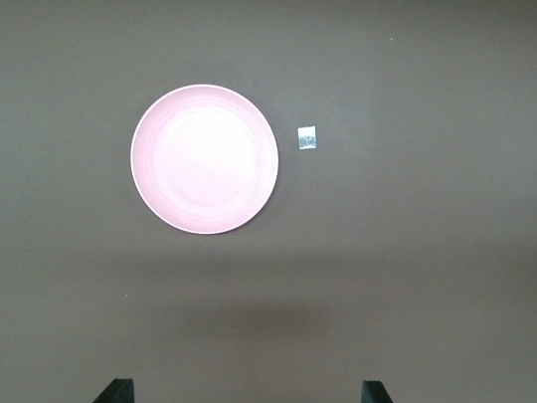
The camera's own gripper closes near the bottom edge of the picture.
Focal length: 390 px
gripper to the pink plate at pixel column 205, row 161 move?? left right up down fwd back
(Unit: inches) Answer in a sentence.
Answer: The pink plate is 3.4 in to the left, 5.6 in up and 15.3 in forward.
